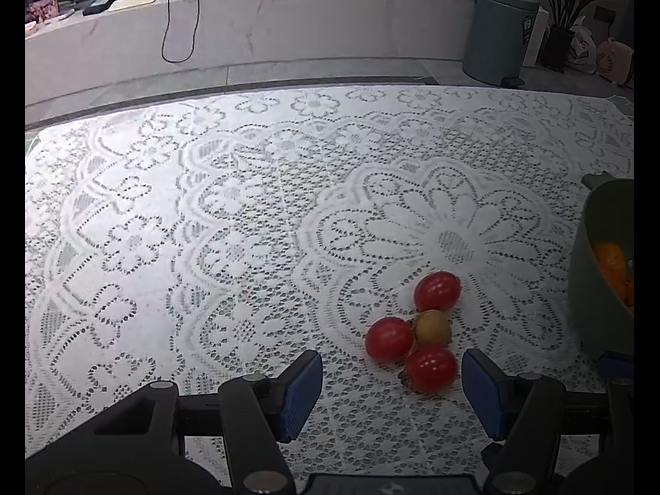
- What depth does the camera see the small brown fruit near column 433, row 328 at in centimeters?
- 25.9 cm
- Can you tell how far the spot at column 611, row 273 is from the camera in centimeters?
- 25.9 cm
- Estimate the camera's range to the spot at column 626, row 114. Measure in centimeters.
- 57.1 cm
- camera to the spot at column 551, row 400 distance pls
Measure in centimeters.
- 8.3 cm
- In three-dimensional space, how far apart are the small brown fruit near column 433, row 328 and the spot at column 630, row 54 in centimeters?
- 228.5 cm
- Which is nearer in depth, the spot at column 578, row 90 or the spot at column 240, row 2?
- the spot at column 240, row 2
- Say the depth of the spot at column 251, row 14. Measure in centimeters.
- 142.8 cm
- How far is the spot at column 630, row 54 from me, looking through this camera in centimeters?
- 163.1 cm
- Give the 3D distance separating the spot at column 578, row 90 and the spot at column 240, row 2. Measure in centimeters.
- 152.9 cm
